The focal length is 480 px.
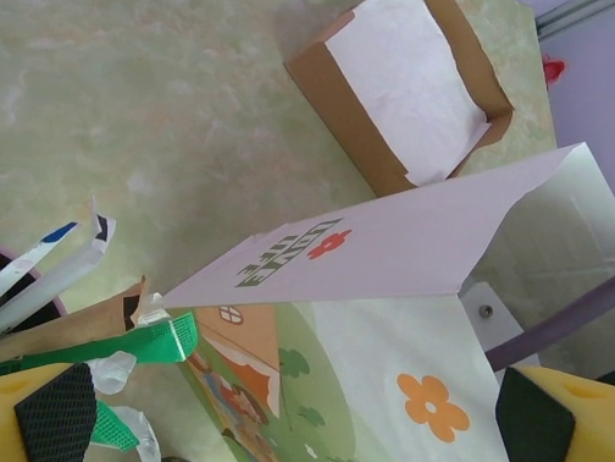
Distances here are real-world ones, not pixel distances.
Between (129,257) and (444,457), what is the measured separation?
254 millimetres

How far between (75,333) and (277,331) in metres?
0.091

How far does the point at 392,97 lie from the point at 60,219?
0.336 meters

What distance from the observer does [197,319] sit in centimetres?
27.9

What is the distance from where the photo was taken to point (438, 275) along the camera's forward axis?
0.150 m

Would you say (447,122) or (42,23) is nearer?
(42,23)

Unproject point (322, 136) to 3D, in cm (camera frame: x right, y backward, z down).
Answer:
(1.5, -46.2, -9.2)

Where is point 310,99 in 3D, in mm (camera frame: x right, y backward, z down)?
(3, -454, -126)

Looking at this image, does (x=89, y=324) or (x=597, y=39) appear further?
(x=597, y=39)

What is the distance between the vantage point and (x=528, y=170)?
0.670ft

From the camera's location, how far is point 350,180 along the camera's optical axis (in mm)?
476

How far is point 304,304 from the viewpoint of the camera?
19.1cm

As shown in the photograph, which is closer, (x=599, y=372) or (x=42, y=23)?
(x=599, y=372)

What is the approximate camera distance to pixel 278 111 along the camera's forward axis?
0.436m

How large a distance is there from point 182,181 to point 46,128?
0.102 meters

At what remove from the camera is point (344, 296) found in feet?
0.570

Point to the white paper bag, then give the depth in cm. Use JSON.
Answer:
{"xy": [387, 246], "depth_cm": 20.1}

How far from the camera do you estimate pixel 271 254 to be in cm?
29.2
